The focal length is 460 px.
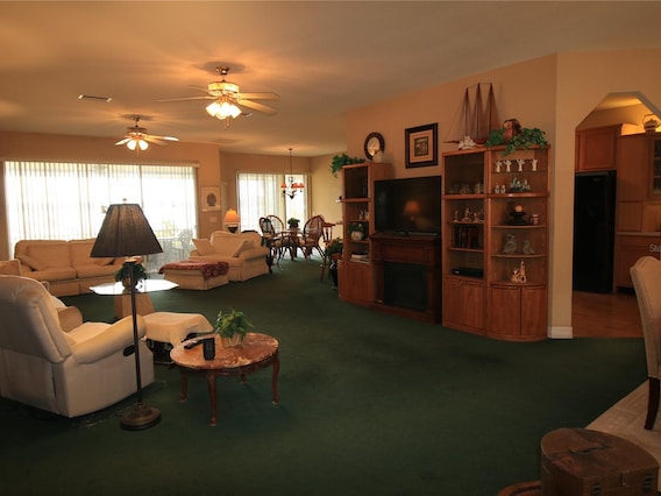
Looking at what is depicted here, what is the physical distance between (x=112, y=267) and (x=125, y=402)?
16.1ft

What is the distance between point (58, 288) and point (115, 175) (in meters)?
2.67

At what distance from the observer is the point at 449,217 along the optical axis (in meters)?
5.12

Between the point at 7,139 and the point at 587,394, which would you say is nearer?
the point at 587,394

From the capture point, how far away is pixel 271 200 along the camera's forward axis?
40.6 feet

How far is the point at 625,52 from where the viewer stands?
4.39 m

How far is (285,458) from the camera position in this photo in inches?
102

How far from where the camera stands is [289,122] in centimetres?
754

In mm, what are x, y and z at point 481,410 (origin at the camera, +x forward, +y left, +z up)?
(3168, -1031, -1112)

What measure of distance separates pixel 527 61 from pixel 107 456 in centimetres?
490

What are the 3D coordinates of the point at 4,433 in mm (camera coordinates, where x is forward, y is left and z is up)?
(2902, 2106, -1197)

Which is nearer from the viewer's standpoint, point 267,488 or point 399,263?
point 267,488

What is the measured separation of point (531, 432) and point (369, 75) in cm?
369

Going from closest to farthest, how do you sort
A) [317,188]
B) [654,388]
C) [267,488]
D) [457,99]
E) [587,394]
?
[267,488] → [654,388] → [587,394] → [457,99] → [317,188]

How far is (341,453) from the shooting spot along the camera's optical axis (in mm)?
2637

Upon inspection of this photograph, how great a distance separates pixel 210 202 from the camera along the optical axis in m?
10.1

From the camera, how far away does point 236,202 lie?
1144 centimetres

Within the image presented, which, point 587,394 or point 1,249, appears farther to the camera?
point 1,249

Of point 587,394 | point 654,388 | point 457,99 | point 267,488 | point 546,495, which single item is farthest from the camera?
point 457,99

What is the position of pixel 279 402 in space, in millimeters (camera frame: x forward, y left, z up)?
(3316, 369, -1118)

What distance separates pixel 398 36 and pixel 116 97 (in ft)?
11.9

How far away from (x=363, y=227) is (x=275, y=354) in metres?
3.51

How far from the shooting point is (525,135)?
441 cm
